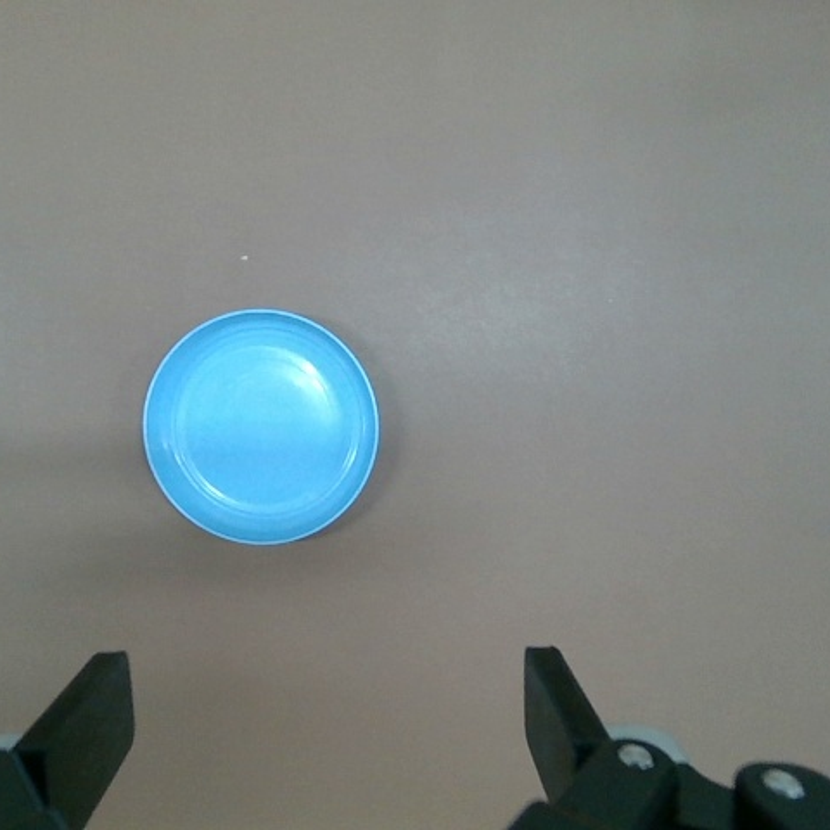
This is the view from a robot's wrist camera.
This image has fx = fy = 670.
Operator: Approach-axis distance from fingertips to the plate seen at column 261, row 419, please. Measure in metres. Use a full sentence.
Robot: Counting only the direction the gripper points, the plate seen at column 261, row 419 is ahead of the jaw tips by 0.412 metres.
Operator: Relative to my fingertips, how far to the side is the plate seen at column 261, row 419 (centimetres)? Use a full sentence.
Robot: Lining my fingers up with the plate seen at column 261, row 419 takes a sideways move of 8.0 centimetres to the left.
